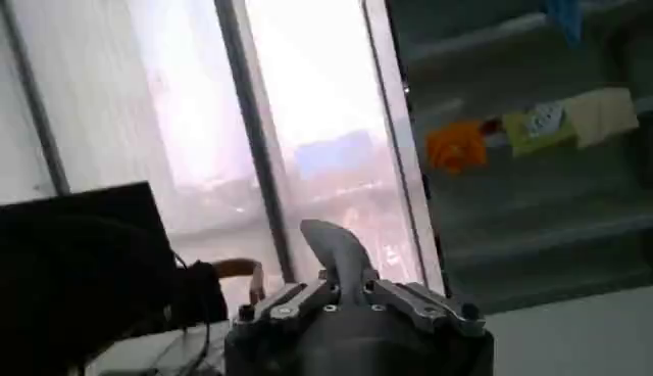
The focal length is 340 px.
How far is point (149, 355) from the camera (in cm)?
80.1
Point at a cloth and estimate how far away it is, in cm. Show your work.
Location: (599, 111)
Opposite edges: (573, 124), (632, 103)
Apparent size = √((632 - 573)² + (124 - 103)²) = 63 px
Actual size ≈ 18.9 cm
Distance from the camera = focal length · actual size / apparent size = 340 · 18.9 / 63 = 102.0 cm
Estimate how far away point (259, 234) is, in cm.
185.5
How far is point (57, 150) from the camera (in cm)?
188.8
